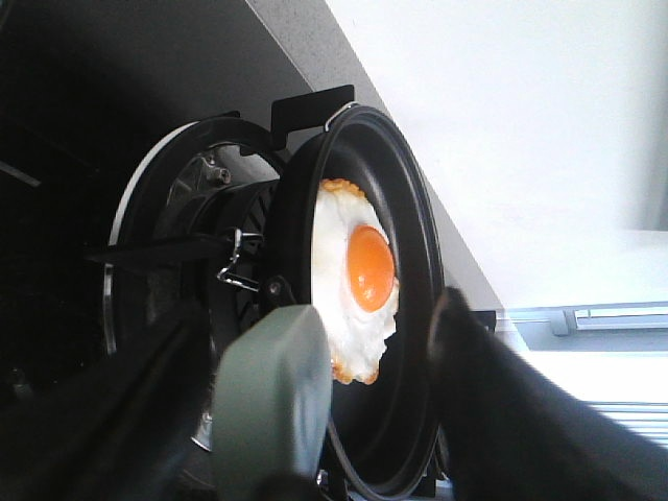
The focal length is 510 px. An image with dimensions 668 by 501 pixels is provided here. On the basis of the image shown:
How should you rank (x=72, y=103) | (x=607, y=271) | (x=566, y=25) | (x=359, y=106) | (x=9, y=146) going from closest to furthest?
(x=9, y=146) → (x=72, y=103) → (x=359, y=106) → (x=566, y=25) → (x=607, y=271)

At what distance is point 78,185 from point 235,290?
7.2 centimetres

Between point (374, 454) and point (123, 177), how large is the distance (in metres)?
0.167

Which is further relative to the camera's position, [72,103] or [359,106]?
[359,106]

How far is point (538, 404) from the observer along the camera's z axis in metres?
0.079

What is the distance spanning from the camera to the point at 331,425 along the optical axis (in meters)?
0.168

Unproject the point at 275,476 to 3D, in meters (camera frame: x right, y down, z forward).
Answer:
(-0.009, 0.039, 0.080)

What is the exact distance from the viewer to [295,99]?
0.282 m

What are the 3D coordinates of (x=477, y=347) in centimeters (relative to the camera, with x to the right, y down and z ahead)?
(2.7, 2.3, 9.7)

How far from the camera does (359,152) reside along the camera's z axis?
0.258 meters

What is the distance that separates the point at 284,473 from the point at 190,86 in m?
0.221

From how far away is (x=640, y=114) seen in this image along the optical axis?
20.70 inches

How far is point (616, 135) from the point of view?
1.842 feet

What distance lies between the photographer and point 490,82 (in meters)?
0.500

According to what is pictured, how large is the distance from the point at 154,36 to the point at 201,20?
1.67 inches

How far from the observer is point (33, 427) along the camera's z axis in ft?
0.221

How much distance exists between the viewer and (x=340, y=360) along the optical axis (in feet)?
0.712

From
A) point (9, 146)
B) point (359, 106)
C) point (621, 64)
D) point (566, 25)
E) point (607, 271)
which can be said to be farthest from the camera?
point (607, 271)

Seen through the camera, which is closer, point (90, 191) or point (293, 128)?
point (90, 191)

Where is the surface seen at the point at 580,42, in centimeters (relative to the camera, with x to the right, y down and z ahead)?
(21.1, -15.9, 44.4)

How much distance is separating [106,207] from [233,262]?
0.066 m

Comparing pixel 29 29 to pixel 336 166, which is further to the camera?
pixel 336 166

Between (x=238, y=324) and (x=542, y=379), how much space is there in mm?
151
